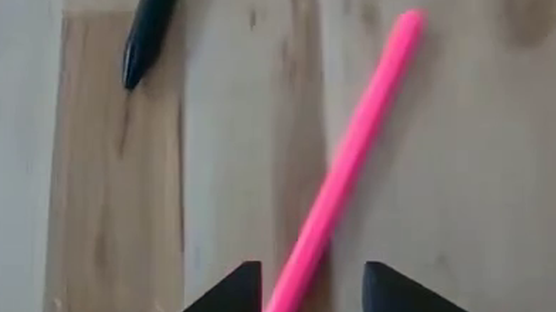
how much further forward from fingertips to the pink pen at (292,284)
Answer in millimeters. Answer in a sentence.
The pink pen at (292,284) is 19 mm ahead.
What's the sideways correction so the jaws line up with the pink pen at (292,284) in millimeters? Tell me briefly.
Probably 6 mm to the left.
